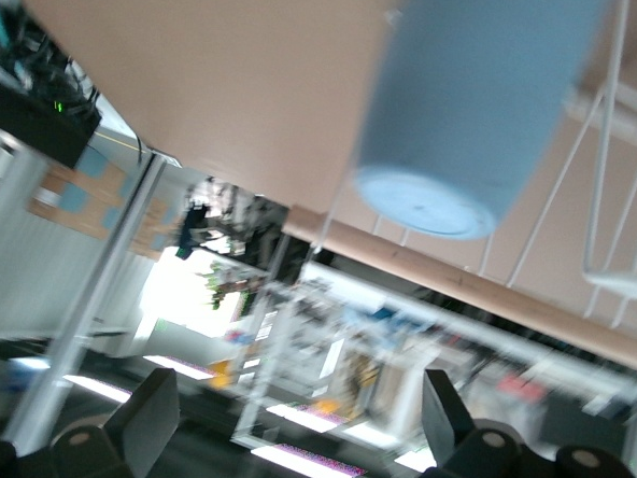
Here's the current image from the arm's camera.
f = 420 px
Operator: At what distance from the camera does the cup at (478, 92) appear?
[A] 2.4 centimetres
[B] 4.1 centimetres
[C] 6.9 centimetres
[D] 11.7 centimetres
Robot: D
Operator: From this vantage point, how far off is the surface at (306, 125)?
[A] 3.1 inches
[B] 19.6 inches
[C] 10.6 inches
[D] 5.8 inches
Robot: B
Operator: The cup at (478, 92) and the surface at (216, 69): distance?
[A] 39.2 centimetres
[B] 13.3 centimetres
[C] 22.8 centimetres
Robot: A
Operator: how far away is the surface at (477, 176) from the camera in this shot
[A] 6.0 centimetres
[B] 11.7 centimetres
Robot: B
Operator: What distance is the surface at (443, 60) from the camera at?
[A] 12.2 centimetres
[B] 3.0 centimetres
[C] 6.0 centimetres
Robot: A
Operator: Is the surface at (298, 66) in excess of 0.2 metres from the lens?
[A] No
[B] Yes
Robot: B
